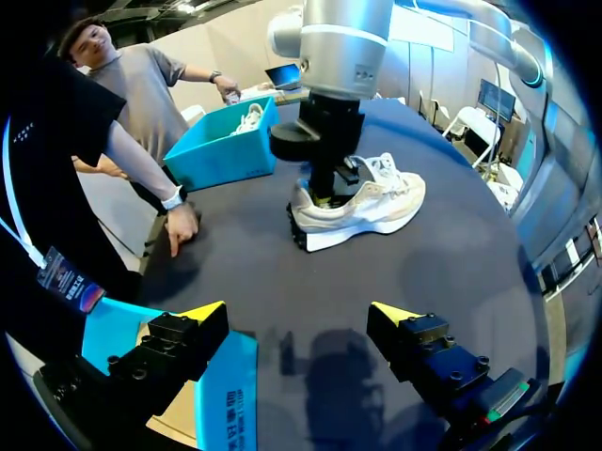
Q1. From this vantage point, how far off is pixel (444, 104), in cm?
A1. Approximately 145.2cm.

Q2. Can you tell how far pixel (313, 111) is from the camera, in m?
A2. Approximately 0.208m.

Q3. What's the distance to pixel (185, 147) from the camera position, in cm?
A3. Approximately 55.1cm.

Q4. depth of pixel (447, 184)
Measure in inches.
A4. Approximately 16.0in.

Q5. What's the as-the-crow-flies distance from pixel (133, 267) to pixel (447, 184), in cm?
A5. Approximately 199.6cm.

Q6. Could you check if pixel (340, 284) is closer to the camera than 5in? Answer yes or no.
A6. No.

